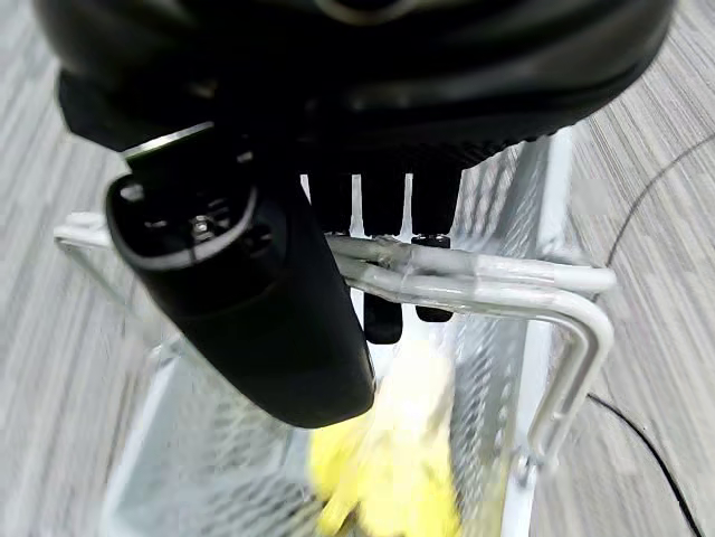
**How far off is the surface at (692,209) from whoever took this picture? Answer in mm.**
Maybe 880 millimeters.

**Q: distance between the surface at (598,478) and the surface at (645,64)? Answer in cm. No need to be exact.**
Around 73 centimeters, point to point.

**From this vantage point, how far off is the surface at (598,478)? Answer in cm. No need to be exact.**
Close to 57 centimeters.

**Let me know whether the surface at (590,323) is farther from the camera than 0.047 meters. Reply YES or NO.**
YES.

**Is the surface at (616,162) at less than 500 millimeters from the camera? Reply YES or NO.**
NO.

